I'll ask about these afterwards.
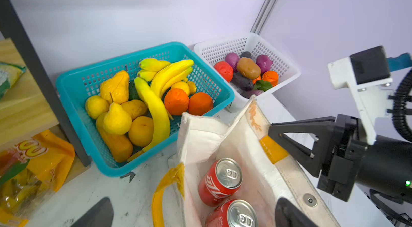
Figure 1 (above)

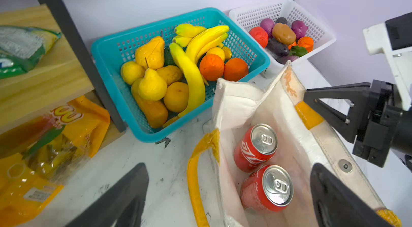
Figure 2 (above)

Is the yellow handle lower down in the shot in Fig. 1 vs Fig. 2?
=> yes
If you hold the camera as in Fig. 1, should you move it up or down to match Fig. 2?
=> down
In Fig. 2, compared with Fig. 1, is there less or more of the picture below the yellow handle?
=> more
